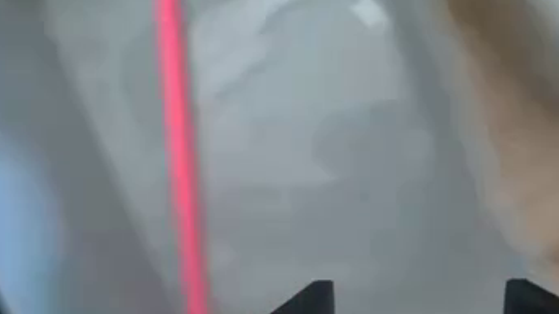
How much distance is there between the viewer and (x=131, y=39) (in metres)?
0.217

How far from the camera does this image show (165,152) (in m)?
0.216

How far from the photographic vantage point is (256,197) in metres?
0.215

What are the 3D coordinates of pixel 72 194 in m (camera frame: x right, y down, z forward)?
(-0.070, 0.014, 0.195)

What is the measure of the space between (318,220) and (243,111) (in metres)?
0.052

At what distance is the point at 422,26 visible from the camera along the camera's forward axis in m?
0.205

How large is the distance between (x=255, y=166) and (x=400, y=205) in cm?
6.0

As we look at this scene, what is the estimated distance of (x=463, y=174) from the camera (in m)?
0.206

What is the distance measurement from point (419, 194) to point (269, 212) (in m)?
0.061

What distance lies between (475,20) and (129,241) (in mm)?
159

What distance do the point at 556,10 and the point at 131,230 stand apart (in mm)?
186

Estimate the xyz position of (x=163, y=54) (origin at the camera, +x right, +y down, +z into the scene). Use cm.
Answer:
(-4.2, -3.8, 21.4)

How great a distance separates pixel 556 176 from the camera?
201 mm

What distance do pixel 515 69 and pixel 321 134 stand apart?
82mm

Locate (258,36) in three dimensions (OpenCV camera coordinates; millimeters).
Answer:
(-7, -46, 213)

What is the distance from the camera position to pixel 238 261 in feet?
0.713

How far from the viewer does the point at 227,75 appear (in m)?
0.214

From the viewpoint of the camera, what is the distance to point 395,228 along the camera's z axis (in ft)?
0.689
